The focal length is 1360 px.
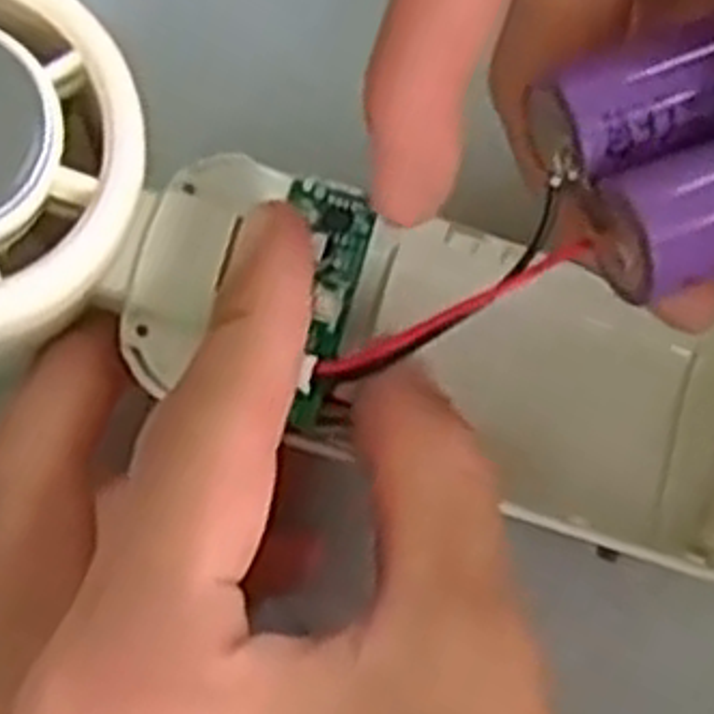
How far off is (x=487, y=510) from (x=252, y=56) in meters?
0.103

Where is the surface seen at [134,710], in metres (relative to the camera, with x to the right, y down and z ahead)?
(-0.025, 0.040, 0.153)

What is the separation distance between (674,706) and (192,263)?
10.9 cm

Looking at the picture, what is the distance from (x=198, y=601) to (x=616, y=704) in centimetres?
9.7

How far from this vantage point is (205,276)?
20.6 cm

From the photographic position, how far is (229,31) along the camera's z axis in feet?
0.810

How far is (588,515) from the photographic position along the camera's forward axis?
0.229 meters

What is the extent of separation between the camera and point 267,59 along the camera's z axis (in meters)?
0.247

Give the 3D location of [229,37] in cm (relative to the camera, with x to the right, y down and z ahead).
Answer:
(-2.4, -5.9, 24.7)

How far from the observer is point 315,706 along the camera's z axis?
0.529 ft

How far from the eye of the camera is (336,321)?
212mm

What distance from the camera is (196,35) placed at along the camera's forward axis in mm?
247

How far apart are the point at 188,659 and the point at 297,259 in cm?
6.2

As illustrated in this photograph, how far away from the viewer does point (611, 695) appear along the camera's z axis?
23.0 cm

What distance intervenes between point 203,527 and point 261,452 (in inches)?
0.59

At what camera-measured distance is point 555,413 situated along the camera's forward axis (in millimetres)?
233

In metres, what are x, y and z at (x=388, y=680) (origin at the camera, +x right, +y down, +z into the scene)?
(0.004, 0.039, 0.167)
